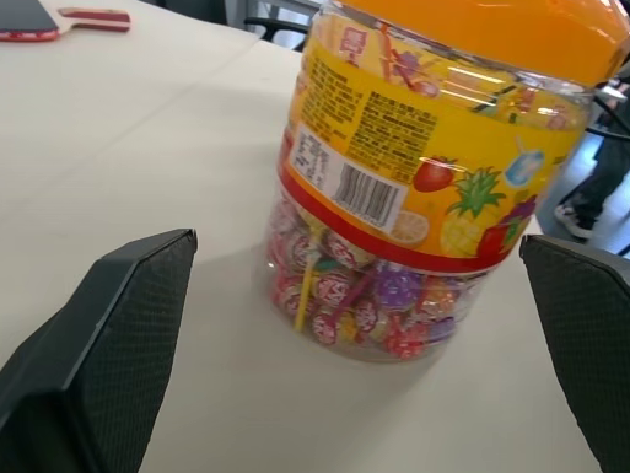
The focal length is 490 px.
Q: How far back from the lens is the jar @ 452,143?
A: 16.7cm or so.
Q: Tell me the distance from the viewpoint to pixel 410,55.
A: It's roughly 16.0cm from the lens.
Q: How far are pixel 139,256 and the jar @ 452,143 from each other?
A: I'd say 12.2cm.
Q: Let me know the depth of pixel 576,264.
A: I'd say 8.1cm.
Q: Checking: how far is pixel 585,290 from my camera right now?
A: Close to 7.7cm.
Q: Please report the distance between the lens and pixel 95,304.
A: 6.6cm.
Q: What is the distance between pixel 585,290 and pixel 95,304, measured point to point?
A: Best guess: 7.4cm.
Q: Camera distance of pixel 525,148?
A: Approximately 16.9cm.
